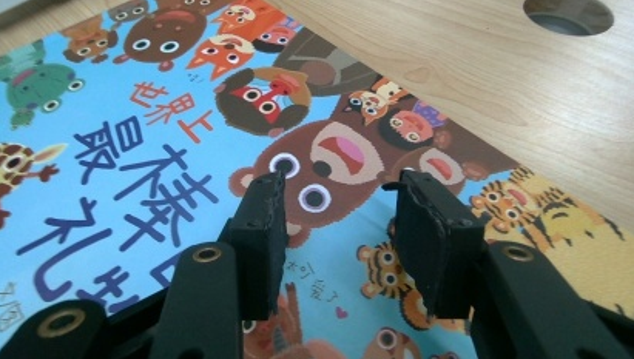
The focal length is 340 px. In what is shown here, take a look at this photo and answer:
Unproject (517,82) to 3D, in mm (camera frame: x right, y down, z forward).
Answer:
(102, -50, 171)

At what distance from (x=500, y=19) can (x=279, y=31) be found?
0.132 m

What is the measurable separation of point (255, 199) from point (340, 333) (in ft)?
0.149

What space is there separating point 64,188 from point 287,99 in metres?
0.093

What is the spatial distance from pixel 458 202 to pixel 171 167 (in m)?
0.102

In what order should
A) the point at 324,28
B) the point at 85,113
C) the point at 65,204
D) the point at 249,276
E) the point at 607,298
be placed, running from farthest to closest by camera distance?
the point at 324,28, the point at 85,113, the point at 65,204, the point at 607,298, the point at 249,276

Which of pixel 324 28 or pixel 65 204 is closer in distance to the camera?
pixel 65 204

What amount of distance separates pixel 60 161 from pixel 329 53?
123mm

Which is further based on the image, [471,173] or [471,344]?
[471,173]

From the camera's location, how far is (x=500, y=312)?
5.8cm

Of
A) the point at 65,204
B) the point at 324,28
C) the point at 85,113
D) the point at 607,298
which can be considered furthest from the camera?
the point at 324,28

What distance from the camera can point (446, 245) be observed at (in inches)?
2.64

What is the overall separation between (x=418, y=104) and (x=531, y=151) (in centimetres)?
5.7

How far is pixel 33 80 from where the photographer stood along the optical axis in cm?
15.9

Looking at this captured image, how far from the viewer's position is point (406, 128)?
0.435 ft

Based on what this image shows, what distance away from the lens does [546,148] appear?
0.148m

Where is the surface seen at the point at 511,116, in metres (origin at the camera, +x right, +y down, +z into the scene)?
(0.093, -0.030, 0.160)

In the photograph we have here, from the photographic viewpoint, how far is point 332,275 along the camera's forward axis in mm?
102

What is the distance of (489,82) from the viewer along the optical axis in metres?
0.174

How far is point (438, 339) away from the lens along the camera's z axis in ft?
0.301

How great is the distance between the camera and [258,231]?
70 mm

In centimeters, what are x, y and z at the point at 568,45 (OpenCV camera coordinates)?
(13.6, -7.3, 18.1)

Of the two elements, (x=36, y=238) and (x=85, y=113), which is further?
(x=85, y=113)
